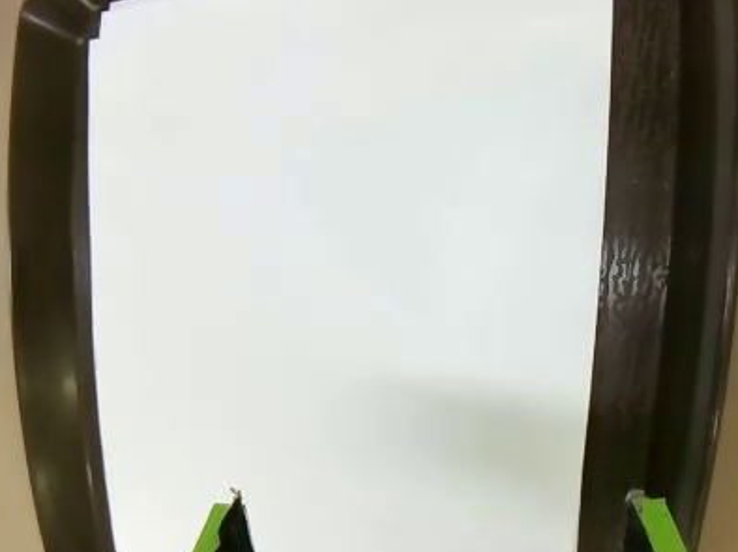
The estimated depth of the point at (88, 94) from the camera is 28 centimeters.
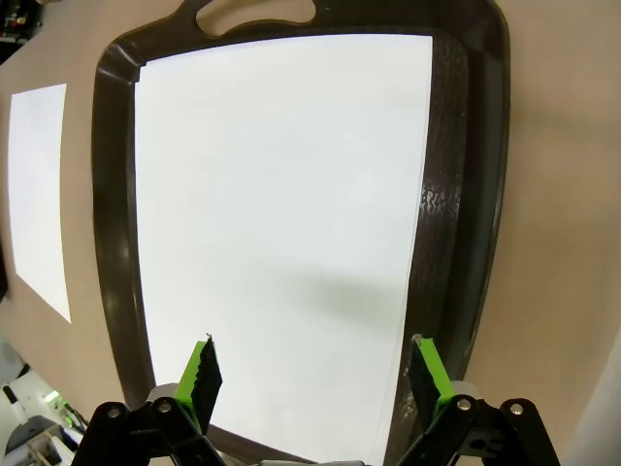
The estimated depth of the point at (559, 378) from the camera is 16 centimeters.
